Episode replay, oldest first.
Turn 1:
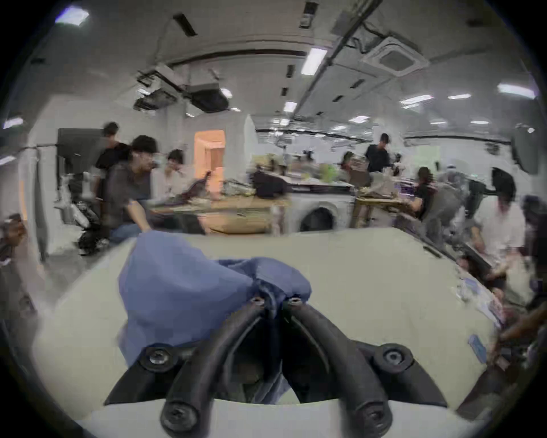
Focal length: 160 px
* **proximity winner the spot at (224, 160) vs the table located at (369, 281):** the table located at (369, 281)
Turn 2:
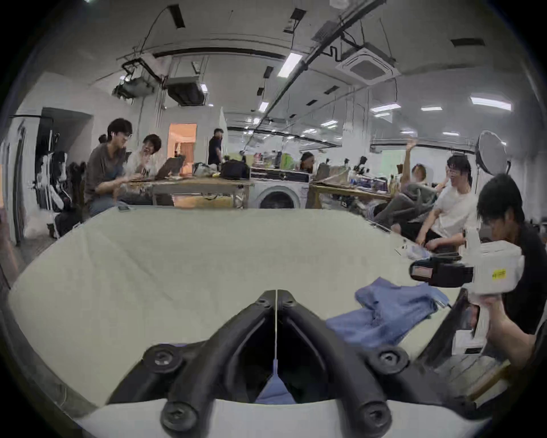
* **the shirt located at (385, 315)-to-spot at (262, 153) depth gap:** 146.1 centimetres
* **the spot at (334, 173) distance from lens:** 164.0 centimetres
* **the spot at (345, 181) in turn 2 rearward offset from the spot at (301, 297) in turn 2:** 128.9 centimetres
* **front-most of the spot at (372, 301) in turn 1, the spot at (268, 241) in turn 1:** the spot at (372, 301) in turn 1
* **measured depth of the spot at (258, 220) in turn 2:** 93.4 centimetres
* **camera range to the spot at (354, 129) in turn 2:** 553.9 centimetres
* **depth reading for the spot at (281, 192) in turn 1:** 121.7 centimetres
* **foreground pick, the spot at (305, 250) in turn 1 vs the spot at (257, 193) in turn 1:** the spot at (305, 250) in turn 1
